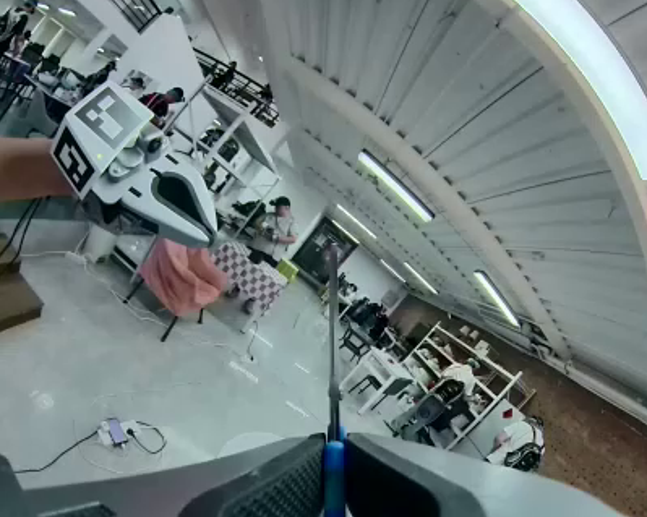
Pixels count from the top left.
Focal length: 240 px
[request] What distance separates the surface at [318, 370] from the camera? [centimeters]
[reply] 493.3
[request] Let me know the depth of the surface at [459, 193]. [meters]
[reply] 4.110
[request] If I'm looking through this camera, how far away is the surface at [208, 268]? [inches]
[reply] 132.4
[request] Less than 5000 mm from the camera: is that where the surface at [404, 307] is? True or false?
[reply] false
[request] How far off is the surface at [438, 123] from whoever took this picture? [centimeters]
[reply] 316.2
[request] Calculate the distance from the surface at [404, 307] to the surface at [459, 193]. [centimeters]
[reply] 545.8
